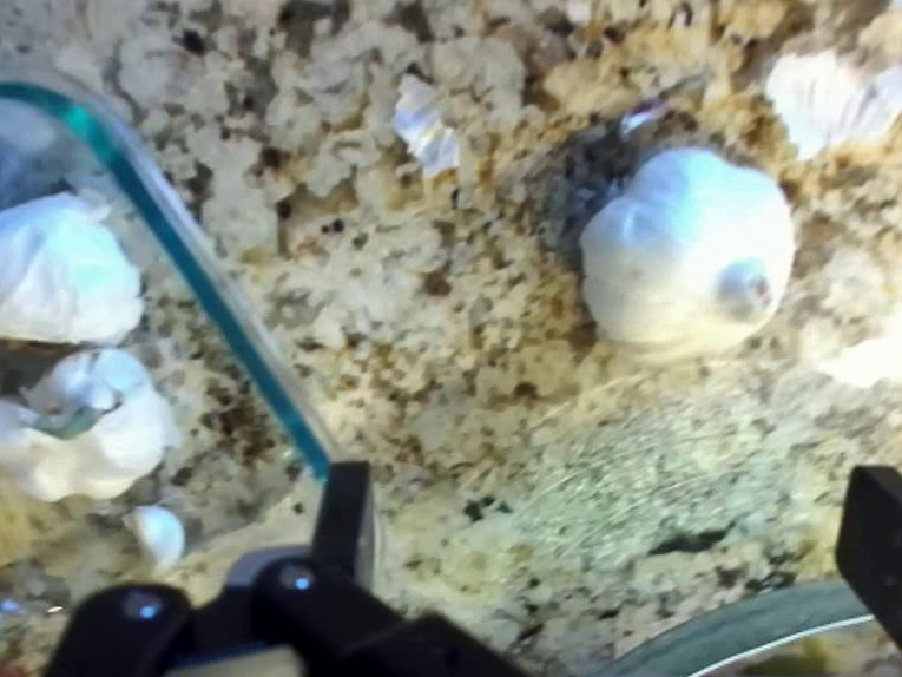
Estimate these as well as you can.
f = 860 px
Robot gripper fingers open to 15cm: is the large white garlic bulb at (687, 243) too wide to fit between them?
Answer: No.
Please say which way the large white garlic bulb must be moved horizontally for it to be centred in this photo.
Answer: Left.
